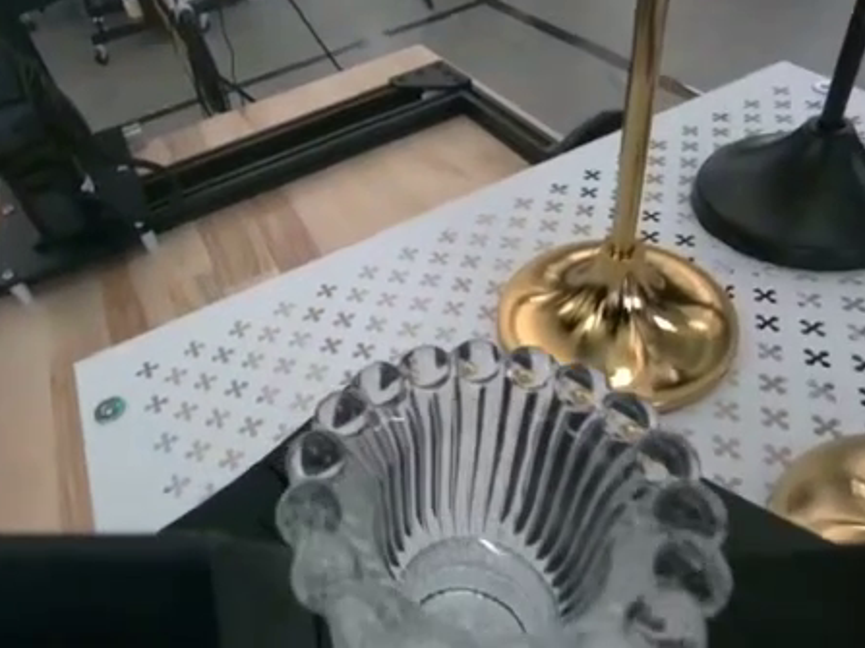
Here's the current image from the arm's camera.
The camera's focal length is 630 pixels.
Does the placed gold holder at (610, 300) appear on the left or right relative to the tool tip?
right
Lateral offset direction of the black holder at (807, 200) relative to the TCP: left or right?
right
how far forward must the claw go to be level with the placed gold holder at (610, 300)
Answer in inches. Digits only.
2.5
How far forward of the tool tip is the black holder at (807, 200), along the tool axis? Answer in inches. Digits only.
3.7
